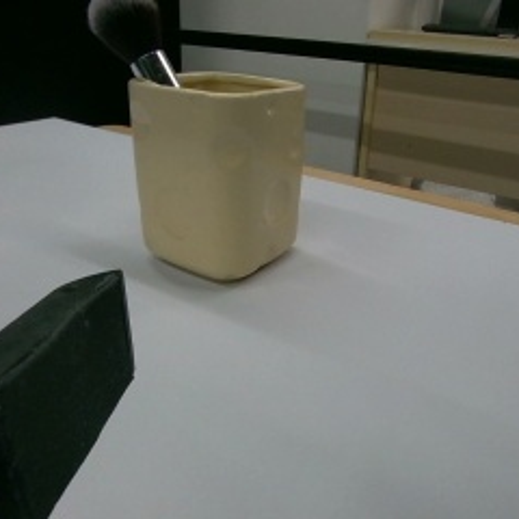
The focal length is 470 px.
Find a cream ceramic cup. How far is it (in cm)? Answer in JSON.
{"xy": [217, 126], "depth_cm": 23.1}
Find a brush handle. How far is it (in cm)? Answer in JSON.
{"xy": [150, 68], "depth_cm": 25.1}
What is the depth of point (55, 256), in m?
0.299
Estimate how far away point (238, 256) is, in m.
0.267
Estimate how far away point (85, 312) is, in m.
0.076
